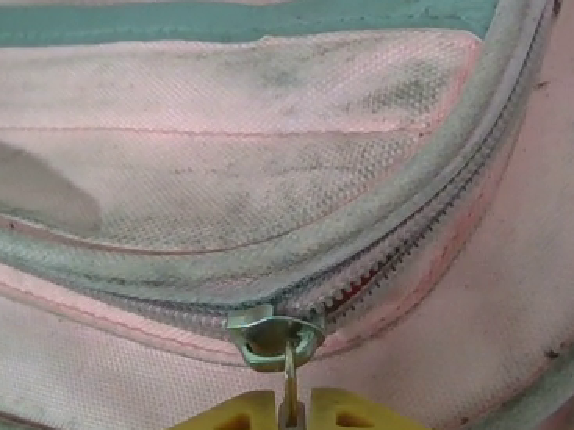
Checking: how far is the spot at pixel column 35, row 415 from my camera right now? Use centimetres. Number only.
12.5
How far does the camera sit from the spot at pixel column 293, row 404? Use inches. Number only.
3.4
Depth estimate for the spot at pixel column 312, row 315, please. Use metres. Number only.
0.089
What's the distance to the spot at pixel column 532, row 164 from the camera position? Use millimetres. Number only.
121
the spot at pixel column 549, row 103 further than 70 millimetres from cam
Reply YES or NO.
YES.
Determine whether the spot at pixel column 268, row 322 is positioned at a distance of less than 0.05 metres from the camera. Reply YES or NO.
NO.
